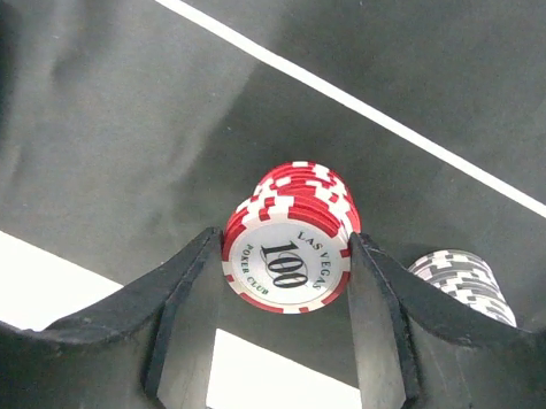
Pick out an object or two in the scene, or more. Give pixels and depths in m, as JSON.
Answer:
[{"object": "black mat", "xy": [161, 80], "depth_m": 0.166}]

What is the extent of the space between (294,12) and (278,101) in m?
0.03

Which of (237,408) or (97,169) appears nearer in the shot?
(97,169)

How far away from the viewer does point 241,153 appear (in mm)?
178

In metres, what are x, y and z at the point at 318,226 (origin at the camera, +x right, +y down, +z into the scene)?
(0.013, 0.006, 0.131)

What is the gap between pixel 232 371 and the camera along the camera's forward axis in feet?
0.80

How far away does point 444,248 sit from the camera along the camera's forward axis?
189mm

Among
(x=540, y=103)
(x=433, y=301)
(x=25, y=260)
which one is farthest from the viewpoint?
(x=25, y=260)

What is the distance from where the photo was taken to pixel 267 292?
145mm

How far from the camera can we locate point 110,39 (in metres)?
0.16

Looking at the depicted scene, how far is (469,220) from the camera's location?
0.18 meters

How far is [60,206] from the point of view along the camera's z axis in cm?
20.1

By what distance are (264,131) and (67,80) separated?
76 millimetres

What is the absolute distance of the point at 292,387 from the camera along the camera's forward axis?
0.24m

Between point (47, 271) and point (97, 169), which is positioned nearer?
point (97, 169)

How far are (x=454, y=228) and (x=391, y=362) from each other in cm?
11.6

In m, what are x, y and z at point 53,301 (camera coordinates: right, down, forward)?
(-0.109, 0.048, 0.231)

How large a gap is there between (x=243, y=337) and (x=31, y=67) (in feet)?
0.50
